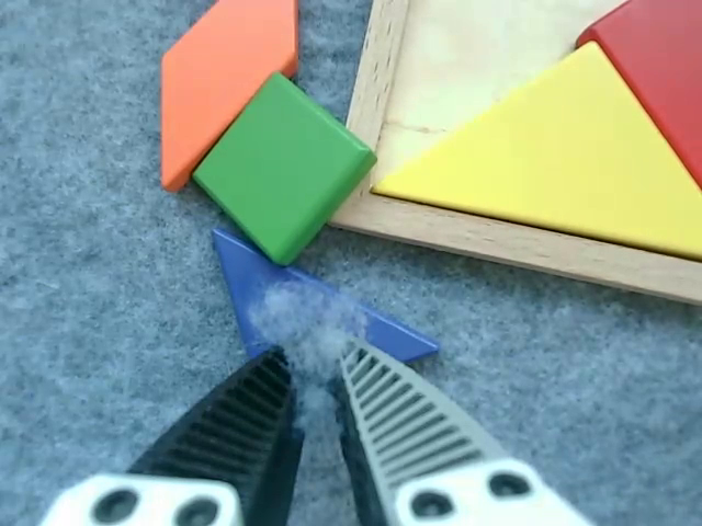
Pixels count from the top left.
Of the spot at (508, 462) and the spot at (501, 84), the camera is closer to the spot at (508, 462).
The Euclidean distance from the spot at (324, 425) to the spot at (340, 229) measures fifty millimetres.
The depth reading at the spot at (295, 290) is one hundred twenty-two millimetres.
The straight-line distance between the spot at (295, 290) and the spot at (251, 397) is thirty millimetres.
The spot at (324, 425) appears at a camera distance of one hundred eighteen millimetres.
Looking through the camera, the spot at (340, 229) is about one hundred thirty-two millimetres away.
